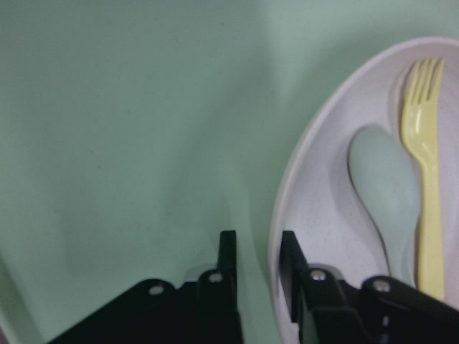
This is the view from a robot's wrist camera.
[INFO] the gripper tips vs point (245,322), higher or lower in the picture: higher
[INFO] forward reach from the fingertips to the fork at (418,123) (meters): 0.040
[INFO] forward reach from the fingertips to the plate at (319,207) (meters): 0.020
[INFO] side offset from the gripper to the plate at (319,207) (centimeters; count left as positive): -3.2
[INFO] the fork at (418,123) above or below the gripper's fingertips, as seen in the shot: above
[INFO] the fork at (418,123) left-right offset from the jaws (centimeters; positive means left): -8.9
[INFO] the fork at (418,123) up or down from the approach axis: up
